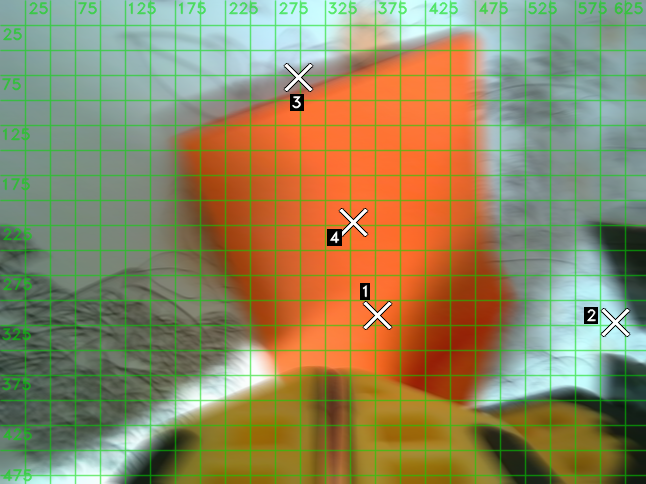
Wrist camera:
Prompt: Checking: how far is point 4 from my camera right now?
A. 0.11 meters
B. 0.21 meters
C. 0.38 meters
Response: A. 0.11 meters

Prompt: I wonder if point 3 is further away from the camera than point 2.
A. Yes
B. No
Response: B. No

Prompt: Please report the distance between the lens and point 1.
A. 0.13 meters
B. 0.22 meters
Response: A. 0.13 meters

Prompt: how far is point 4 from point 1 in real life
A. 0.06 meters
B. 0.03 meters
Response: B. 0.03 meters

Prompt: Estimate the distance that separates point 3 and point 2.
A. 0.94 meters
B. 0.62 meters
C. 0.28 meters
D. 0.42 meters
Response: C. 0.28 meters

